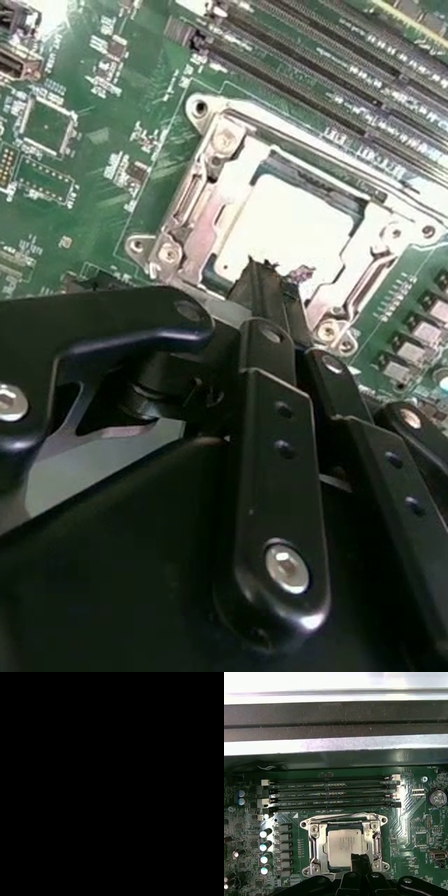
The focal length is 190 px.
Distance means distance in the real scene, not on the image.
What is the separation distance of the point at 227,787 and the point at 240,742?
176 mm

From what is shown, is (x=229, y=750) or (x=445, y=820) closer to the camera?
(x=229, y=750)

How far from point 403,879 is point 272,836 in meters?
0.162

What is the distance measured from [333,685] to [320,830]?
7.28 inches

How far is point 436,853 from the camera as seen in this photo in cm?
20.3

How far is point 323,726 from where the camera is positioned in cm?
7.0

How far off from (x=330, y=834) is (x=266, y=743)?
15.8 centimetres

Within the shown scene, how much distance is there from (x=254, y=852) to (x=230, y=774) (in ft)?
0.306

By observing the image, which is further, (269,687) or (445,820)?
(269,687)

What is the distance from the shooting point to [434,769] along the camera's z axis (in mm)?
217

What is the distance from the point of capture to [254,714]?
6.9cm

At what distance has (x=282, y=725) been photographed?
2.75 inches

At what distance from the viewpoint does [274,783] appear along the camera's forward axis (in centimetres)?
21.5

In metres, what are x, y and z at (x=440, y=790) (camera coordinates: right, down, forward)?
(0.124, 0.007, 0.210)

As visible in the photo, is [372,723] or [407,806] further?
[407,806]

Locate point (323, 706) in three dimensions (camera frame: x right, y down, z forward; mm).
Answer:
(-4, -29, 69)

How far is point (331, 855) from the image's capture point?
0.210 meters

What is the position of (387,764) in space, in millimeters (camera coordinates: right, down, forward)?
(59, -22, 207)

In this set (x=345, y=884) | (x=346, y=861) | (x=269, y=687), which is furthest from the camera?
(x=269, y=687)

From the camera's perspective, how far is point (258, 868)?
0.713 ft

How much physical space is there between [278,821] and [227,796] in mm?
66

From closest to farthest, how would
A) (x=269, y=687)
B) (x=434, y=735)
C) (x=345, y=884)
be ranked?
(x=434, y=735)
(x=345, y=884)
(x=269, y=687)

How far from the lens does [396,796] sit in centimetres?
20.1
